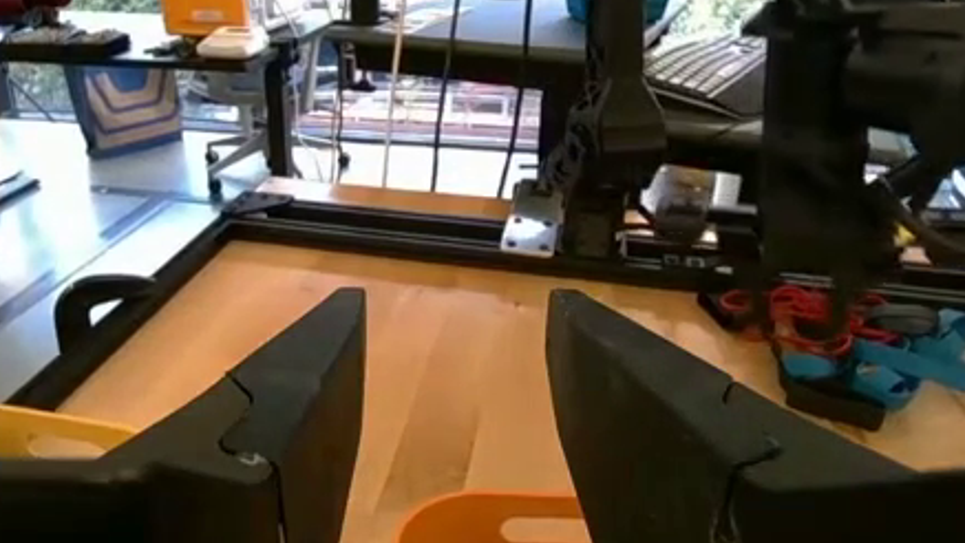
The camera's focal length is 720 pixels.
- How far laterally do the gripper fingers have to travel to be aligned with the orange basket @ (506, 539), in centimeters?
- Right 3.9 cm.
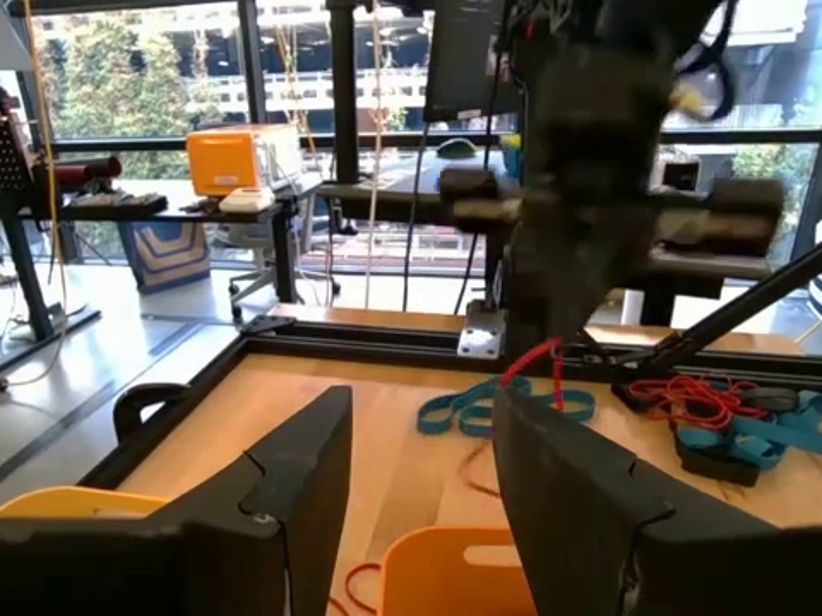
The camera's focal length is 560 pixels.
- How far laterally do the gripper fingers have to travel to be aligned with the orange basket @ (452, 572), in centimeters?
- Right 3.5 cm.
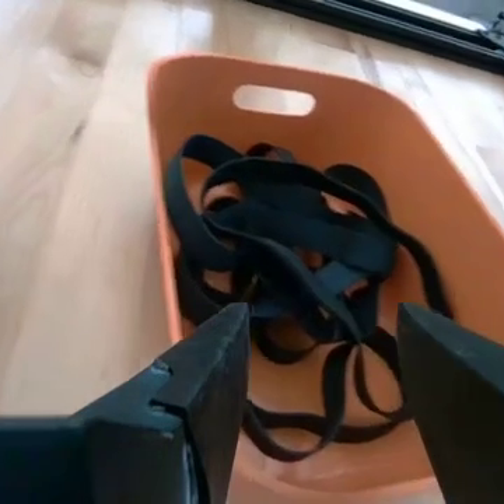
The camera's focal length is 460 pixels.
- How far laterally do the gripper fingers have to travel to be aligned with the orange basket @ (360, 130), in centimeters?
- Right 4.0 cm.
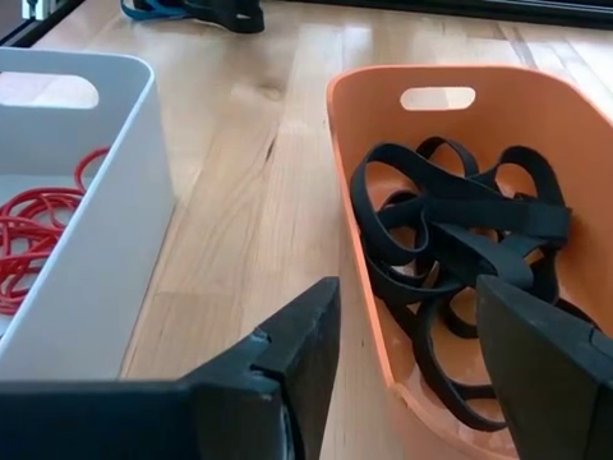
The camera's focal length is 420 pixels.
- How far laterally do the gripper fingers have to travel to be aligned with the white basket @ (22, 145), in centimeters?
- Left 20.9 cm.
